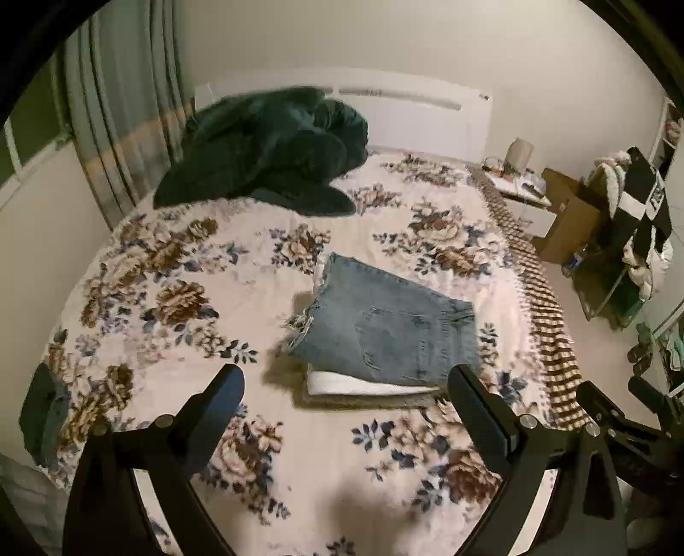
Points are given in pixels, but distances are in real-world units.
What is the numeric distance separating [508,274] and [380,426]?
63.7 centimetres

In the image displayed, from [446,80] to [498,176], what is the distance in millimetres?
690

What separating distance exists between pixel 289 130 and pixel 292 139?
0.038m

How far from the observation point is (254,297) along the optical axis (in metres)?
0.659

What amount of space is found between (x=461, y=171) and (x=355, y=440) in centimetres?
141.9

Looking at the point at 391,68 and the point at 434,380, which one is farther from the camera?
the point at 391,68

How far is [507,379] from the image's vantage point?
20.33 inches

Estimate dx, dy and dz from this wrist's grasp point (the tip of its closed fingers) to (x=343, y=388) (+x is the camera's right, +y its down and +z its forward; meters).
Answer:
(0.001, 0.125, 0.273)

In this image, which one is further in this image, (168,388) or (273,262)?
(273,262)

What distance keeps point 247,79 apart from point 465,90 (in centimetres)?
134.1

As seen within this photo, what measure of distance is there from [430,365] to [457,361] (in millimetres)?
53

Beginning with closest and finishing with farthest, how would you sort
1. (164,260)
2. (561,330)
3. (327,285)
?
(327,285) → (561,330) → (164,260)

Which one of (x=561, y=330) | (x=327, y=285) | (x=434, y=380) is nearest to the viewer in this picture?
(x=434, y=380)

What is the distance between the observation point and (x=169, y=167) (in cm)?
130.3

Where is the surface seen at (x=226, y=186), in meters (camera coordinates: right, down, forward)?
(-0.465, -0.412, 0.911)

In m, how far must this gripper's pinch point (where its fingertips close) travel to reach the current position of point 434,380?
0.342

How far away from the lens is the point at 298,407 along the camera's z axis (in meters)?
0.487

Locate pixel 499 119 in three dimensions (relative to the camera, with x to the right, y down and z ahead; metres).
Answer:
(1.022, -1.109, 1.206)

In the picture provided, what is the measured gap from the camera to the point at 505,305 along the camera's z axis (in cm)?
66.1

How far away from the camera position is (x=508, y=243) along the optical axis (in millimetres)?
859

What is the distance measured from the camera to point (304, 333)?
39.1cm

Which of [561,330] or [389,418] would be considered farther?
[561,330]

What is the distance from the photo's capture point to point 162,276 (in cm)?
68.3

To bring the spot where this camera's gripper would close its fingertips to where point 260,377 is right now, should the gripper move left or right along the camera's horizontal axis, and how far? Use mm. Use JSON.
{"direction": "left", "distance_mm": 177}

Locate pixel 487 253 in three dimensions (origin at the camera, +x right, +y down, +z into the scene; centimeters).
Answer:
(50.4, -12.5, 80.8)

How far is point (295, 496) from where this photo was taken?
373 millimetres

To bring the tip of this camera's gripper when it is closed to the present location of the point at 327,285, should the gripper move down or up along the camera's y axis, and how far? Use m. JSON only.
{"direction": "up", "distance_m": 0.043}
